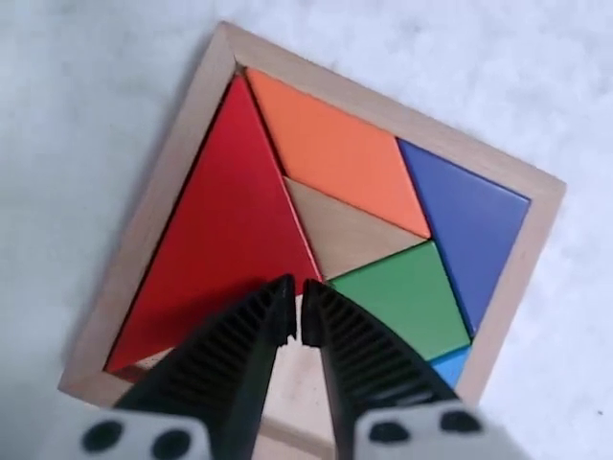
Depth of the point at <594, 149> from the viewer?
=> I'd say 14.7 centimeters.
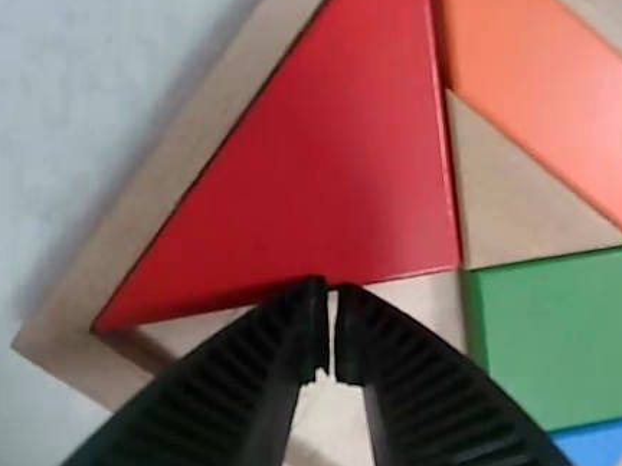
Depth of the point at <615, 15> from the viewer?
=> I'd say 11.9 centimeters.
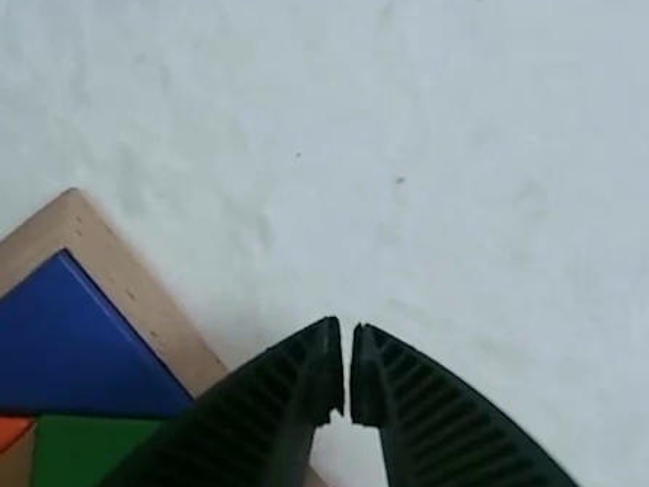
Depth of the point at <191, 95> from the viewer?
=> I'd say 17.2 centimeters.
